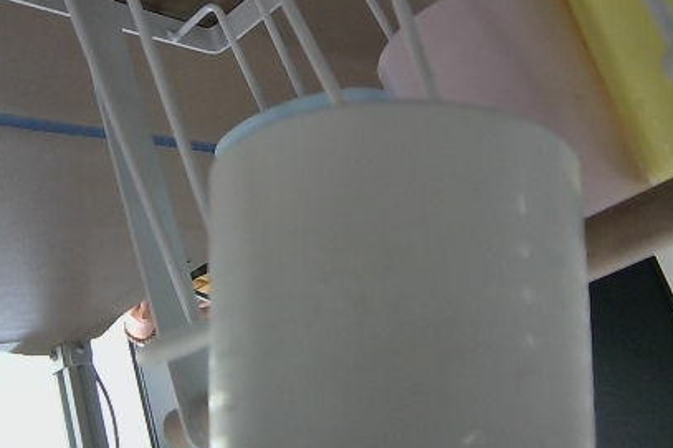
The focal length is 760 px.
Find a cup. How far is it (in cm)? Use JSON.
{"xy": [391, 298], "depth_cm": 10.0}
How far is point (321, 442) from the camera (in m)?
0.100
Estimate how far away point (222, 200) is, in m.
0.121
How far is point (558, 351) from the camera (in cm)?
10.7
